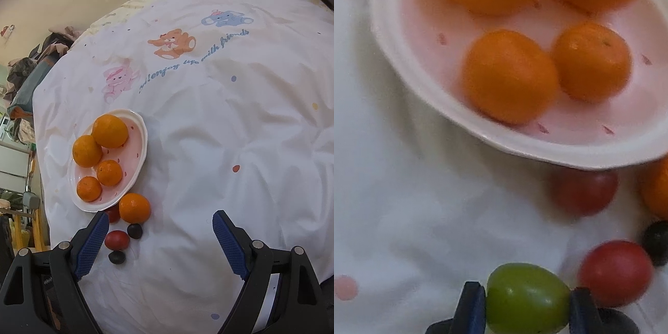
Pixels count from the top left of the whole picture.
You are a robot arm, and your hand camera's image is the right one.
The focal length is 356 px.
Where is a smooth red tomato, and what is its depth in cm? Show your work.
Position in the image: (584, 189)
Opposite edges: (548, 192), (615, 195)
Apparent size = √((615 - 548)² + (195 - 192)²) = 67 px
Real size ≈ 3.2 cm
Depth = focal length × real size / apparent size = 356 × 3.2 / 67 = 17.0 cm
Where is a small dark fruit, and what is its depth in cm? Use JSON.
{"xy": [659, 241], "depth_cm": 17.3}
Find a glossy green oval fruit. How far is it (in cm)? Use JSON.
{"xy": [528, 310], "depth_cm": 12.0}
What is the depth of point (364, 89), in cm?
14.6
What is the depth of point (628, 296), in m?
0.152
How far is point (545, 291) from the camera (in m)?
0.123
